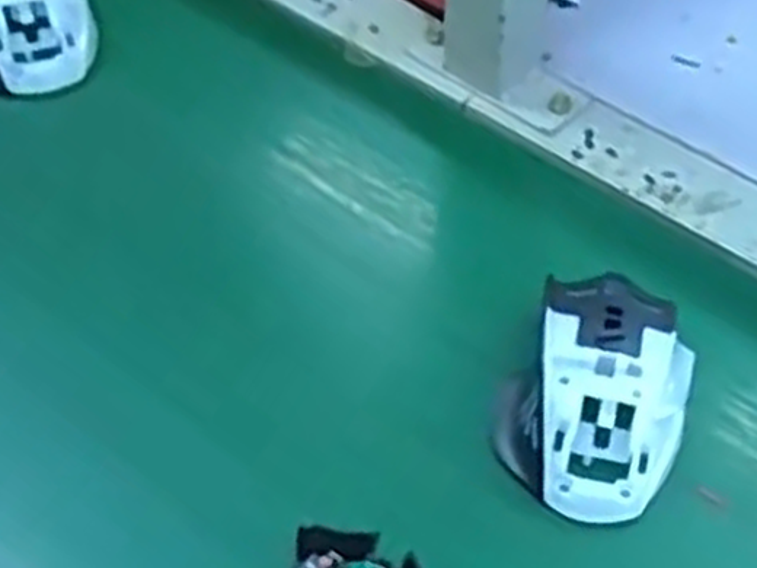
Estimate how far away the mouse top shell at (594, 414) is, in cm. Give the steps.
Endpoints: (639, 287), (558, 516)
True span ≈ 9.6 cm
Span in the image = sqrt((639 - 558)^2 + (516 - 287)^2) = 243 px
Focal length ≈ 1120 px
Depth = focal length * true span / span in the image = 1120 * 9.6 / 243 = 44.2 cm
